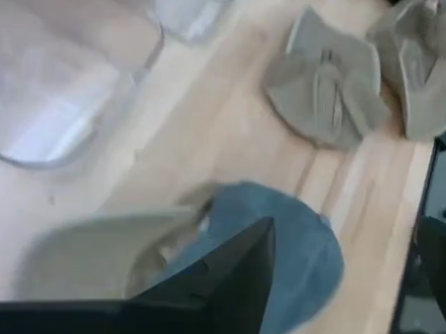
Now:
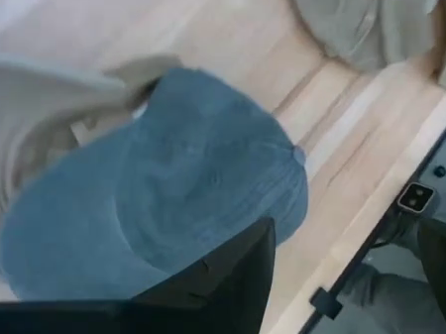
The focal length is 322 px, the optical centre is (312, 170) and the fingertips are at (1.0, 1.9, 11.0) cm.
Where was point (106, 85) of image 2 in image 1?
[179, 212]
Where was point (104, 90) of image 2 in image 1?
[178, 216]
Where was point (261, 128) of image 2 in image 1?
[292, 208]
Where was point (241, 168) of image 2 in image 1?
[287, 241]
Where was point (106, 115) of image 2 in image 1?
[181, 234]
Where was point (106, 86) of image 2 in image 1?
[179, 213]
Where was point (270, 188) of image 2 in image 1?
[311, 250]
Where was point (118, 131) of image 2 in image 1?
[193, 242]
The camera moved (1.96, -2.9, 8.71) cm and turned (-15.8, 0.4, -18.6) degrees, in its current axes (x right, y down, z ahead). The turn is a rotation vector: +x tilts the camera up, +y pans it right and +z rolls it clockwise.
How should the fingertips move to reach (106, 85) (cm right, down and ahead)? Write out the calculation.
Same point in image 1: (179, 212)
Lens distortion: small
With the camera's turn undone = (179, 212) rotated by (15.8, -0.4, 18.6) degrees = (182, 78)
Parallax in x = 182 - 106 = 76 px
Pixels from centre = 182 - 312 = -130 px
Depth = (focal length * move right - pixels from centre * move ahead) / parallax = (322 * 1.96 - (-130) * 8.71) / 76 = (631.12 - (-1132.3)) / 76 = 1763.42 / 76 = 23.2 cm
Right of the camera ~ -15.0 cm
Down from the camera ~ -6.2 cm
Offset = (right, down, depth) - fingertips = (-15.0, -6.2, 23.2) - (1.0, 1.9, 11.0) = (-16.0, -8.1, 12.2) cm
Between the fingers? no
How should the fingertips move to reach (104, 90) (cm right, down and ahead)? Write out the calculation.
Same point in image 1: (178, 216)
Lens distortion: small
With the camera's turn undone = (178, 216) rotated by (15.8, -0.4, 18.6) degrees = (180, 82)
Parallax in x = 180 - 104 = 76 px
Pixels from centre = 180 - 312 = -132 px
Depth = (focal length * move right - pixels from centre * move ahead) / parallax = (322 * 1.96 - (-132) * 8.71) / 76 = (631.12 - (-1149.72)) / 76 = 1780.84 / 76 = 23.4 cm
Right of the camera ~ -15.3 cm
Down from the camera ~ -5.9 cm
Offset = (right, down, depth) - fingertips = (-15.3, -5.9, 23.4) - (1.0, 1.9, 11.0) = (-16.3, -7.8, 12.4) cm
Between the fingers? no
